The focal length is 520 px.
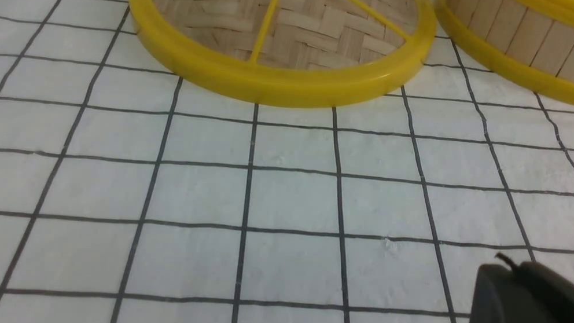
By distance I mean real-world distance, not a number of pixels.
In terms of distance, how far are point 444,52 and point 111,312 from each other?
287 millimetres

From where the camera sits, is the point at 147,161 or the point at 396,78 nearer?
the point at 147,161

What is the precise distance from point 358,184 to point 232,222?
2.85 inches

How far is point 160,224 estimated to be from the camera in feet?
0.816

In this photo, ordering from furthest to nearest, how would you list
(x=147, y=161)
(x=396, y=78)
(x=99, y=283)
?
(x=396, y=78)
(x=147, y=161)
(x=99, y=283)

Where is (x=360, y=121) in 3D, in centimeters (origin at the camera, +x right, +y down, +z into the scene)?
(4.5, -2.5, 31.8)

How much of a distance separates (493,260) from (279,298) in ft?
0.358

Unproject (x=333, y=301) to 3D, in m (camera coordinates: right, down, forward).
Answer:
(0.021, 0.062, 0.229)

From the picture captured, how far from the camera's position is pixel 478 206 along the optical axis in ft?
0.914

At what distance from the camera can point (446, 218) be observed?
27.0cm

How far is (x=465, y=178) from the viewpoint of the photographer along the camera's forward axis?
11.52 inches

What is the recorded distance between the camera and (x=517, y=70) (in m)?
0.360

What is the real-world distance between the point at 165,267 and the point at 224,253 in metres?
0.027

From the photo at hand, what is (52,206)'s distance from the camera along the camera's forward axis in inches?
9.83

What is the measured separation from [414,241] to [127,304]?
136mm

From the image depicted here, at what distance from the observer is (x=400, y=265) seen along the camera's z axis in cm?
24.6

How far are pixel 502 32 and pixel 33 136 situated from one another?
11.80 inches

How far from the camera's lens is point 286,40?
0.328 m

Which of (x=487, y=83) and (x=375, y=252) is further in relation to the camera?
(x=487, y=83)

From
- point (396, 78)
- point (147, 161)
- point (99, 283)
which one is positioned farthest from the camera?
point (396, 78)

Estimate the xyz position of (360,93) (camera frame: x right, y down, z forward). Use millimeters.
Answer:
(46, -43, 326)

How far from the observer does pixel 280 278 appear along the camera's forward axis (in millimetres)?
234

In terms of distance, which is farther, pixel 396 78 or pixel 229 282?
pixel 396 78
